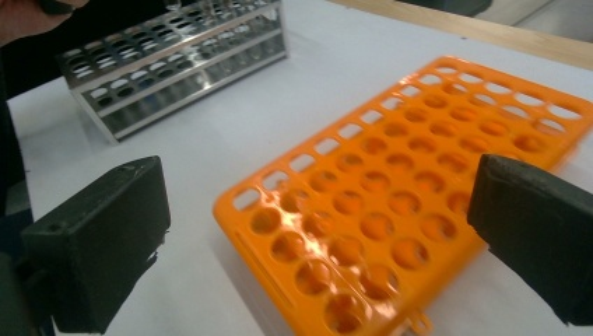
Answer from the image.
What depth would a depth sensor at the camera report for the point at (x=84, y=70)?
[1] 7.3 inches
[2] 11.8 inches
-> [2] 11.8 inches
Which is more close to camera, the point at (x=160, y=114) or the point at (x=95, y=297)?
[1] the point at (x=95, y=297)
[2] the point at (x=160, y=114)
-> [1] the point at (x=95, y=297)
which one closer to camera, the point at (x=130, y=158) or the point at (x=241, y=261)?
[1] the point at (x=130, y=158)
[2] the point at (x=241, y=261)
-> [2] the point at (x=241, y=261)
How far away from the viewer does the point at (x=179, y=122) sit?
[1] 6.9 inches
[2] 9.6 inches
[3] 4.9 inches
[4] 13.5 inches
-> [4] 13.5 inches
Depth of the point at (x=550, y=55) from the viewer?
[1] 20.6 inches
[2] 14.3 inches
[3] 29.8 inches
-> [2] 14.3 inches
